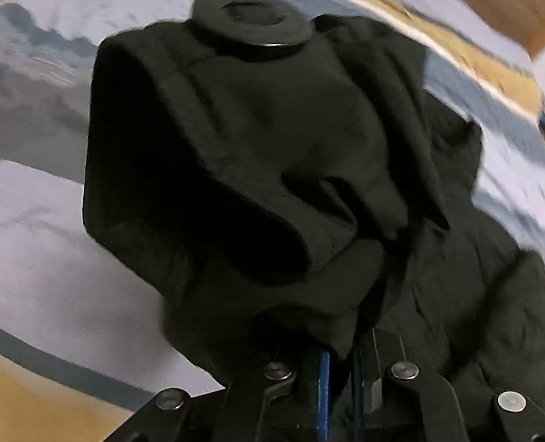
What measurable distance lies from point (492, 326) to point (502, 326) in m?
0.013

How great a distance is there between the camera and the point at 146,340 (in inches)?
11.06

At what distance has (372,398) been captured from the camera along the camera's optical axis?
0.074m

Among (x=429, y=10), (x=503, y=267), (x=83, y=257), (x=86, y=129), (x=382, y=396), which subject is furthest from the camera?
(x=429, y=10)

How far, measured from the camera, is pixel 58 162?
1.074 feet

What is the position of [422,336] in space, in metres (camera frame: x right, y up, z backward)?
(0.159, -0.129, -0.337)

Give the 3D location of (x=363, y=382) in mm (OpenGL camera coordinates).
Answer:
(22, -41, -79)

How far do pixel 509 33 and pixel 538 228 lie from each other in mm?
1148

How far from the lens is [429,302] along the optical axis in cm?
37.7

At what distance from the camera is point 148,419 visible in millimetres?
67

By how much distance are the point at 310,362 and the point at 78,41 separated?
54.7 centimetres

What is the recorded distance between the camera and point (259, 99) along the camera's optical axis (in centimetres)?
9.0

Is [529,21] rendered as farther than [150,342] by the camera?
Yes

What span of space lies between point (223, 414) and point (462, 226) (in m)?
0.483

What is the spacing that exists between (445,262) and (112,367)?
1.348ft

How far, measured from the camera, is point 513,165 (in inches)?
28.80

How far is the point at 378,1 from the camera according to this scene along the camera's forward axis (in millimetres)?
944

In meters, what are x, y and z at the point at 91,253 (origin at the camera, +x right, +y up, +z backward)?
(-0.176, -0.031, -0.301)

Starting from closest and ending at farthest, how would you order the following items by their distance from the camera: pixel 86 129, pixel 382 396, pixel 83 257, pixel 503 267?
pixel 382 396
pixel 83 257
pixel 86 129
pixel 503 267

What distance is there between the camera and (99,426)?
0.228 meters

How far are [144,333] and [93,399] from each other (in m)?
0.079

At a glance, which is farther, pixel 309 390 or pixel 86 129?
pixel 86 129
